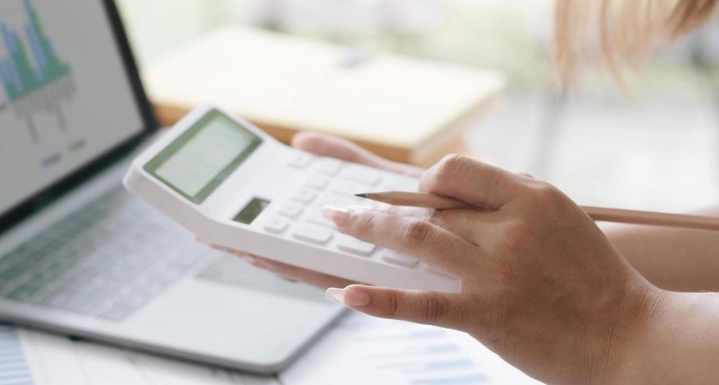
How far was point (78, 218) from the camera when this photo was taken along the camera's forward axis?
3.33 ft

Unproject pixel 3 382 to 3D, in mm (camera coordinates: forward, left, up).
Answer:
(802, 230, -123)

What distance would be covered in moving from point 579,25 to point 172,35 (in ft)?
8.78

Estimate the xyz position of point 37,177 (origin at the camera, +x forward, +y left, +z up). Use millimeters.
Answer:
(1023, 267, 12)

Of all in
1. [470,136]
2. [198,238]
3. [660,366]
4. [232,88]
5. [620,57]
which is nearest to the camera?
[660,366]

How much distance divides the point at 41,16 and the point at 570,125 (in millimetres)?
2290

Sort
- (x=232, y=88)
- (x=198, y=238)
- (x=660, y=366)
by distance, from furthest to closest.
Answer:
(x=232, y=88) > (x=198, y=238) > (x=660, y=366)

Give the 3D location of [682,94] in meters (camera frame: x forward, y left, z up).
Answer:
(3.44, -0.88, 0.27)

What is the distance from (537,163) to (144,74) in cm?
171

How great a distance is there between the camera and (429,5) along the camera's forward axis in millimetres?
3172

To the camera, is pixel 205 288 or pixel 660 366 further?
pixel 205 288

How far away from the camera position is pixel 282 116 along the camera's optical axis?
1.20 meters

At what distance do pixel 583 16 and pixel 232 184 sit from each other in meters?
0.30

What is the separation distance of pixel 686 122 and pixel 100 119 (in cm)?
245

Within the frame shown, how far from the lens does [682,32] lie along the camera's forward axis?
93cm

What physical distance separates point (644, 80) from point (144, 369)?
286 centimetres

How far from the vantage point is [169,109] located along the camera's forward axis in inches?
48.6

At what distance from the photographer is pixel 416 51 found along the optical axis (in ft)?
11.7

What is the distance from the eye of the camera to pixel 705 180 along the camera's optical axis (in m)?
2.96

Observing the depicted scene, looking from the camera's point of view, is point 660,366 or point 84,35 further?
point 84,35

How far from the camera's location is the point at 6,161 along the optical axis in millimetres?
997

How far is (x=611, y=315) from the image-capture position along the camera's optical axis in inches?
26.5

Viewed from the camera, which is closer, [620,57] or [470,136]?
[620,57]
